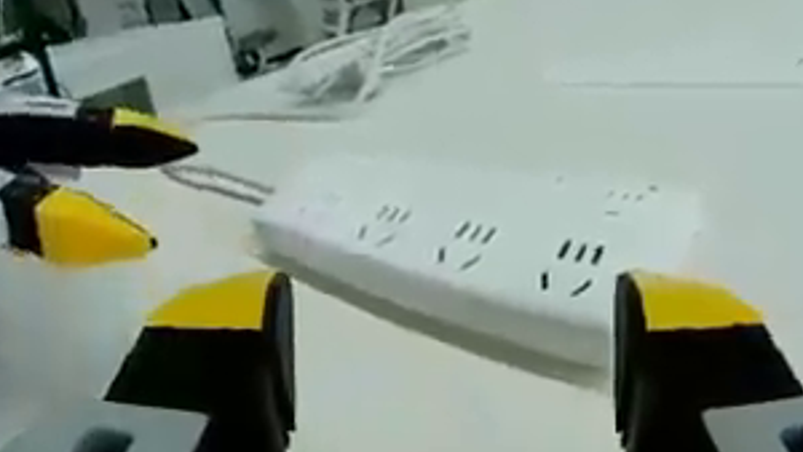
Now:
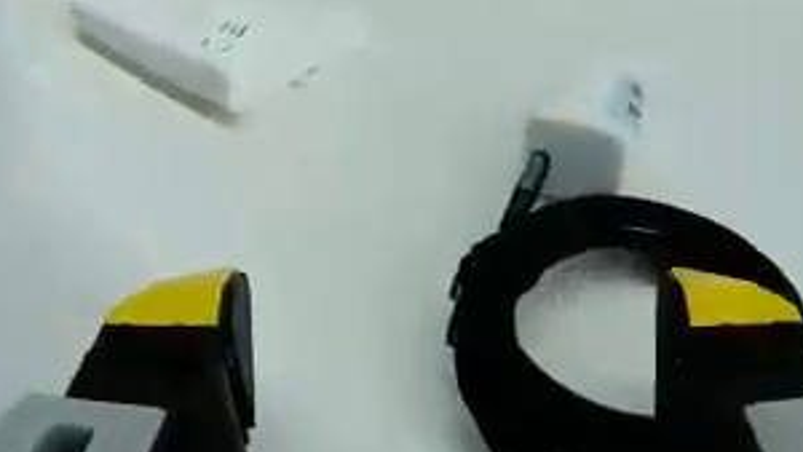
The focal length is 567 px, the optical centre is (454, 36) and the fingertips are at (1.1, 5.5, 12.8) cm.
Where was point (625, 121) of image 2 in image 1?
out of view
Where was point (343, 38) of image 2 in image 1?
[680, 220]
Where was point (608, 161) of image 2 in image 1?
out of view
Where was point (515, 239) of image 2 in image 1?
out of view
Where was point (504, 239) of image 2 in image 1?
out of view
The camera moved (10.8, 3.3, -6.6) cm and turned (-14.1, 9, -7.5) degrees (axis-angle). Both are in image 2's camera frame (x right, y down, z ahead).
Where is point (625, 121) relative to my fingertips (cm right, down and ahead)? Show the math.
Match in image 1: out of view, so can't triangulate
Estimated depth ~ 17.4 cm
Right of the camera ~ 5.4 cm
Down from the camera ~ 2.7 cm
From the fingertips = (right, down, depth) - fingertips = (5.4, 2.7, 17.4) - (1.1, 5.5, 12.8) = (4.3, -2.8, 4.6) cm
Between the fingers? no
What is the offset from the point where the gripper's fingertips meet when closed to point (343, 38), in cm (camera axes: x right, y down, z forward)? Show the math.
Match in image 1: (680, 220)
Lens distortion: noticeable, but triangulation still works here
Corrected for the turn = (680, 220) rotated by (14.1, -9, 7.5) degrees = (559, 89)
Parallax in x = 559 - 343 = 216 px
Pixels from centre = 559 - 454 = 105 px
Depth = (focal length * move right - pixels from centre * move ahead) / parallax = (567 * 10.8 - 105 * (-6.6)) / 216 = (6123.6 - (-693)) / 216 = 6816.6 / 216 = 31.6 cm
Right of the camera = (x - centre x) * depth / focal length = (343 - 454) * 31.6 / 567 = -6.2 cm
Down from the camera = (y - centre y) * depth / focal length = (38 - 36) * 31.6 / 567 = 0.1 cm
From the fingertips = (right, down, depth) - fingertips = (-6.2, 0.1, 31.6) - (1.1, 5.5, 12.8) = (-7.3, -5.4, 18.8) cm
Between the fingers? no
